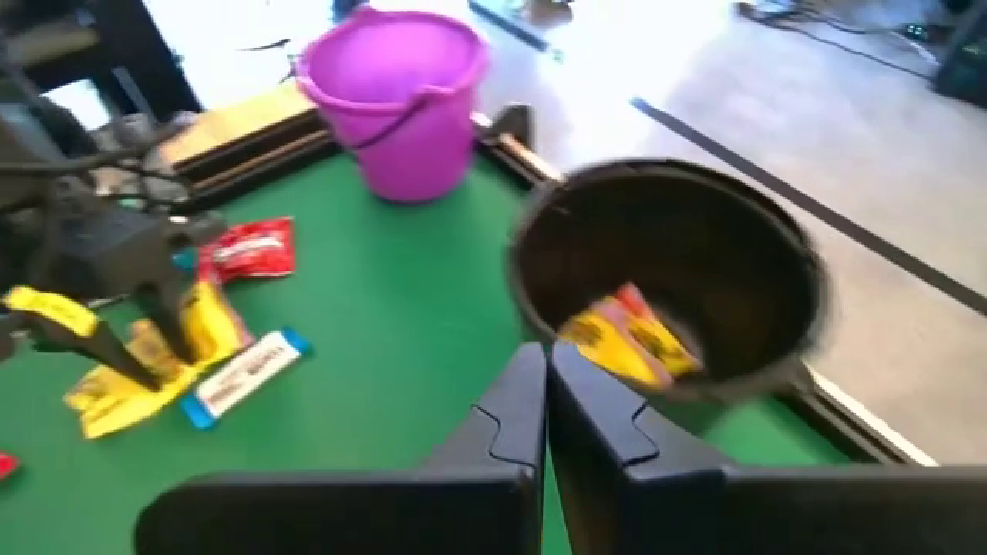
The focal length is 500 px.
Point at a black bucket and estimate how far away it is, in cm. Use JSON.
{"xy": [656, 224], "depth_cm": 36.9}
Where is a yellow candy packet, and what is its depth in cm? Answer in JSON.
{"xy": [114, 403], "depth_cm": 36.9}
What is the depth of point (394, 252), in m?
0.47
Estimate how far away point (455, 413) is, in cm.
36.8
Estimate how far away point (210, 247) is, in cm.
46.7
